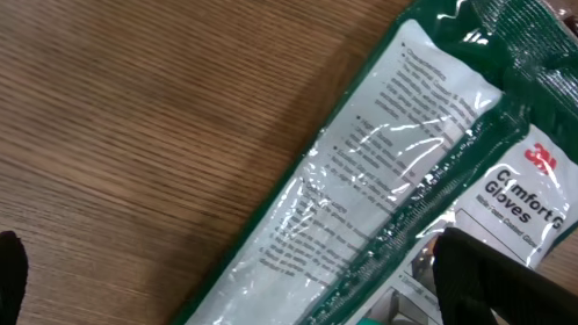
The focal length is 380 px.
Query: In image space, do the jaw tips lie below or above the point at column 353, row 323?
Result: Above.
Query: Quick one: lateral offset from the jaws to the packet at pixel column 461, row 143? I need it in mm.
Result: Right by 93 mm.
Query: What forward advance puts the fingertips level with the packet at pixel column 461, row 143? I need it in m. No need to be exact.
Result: Approx. 0.06 m.
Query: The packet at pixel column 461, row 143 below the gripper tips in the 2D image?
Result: No.
